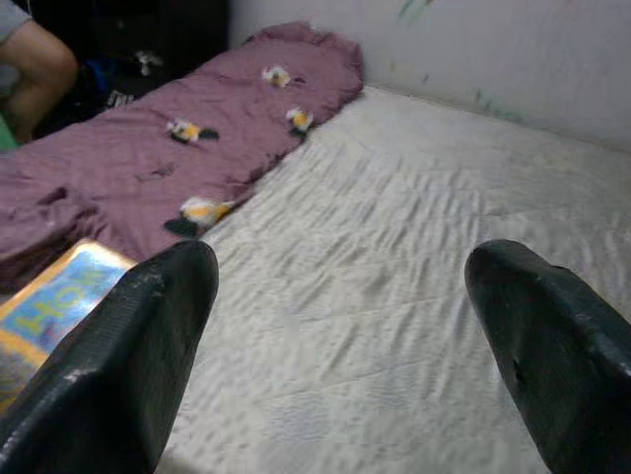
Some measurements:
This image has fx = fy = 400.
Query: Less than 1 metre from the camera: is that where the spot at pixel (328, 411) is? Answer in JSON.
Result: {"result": true}
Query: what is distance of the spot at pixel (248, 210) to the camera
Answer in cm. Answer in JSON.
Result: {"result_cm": 75.3}
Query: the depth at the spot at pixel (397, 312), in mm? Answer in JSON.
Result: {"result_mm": 589}
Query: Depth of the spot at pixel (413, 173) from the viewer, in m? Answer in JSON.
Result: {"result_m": 0.938}
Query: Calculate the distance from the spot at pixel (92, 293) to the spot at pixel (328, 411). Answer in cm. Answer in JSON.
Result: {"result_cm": 33.4}
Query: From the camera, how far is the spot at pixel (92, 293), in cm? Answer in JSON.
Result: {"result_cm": 51.9}
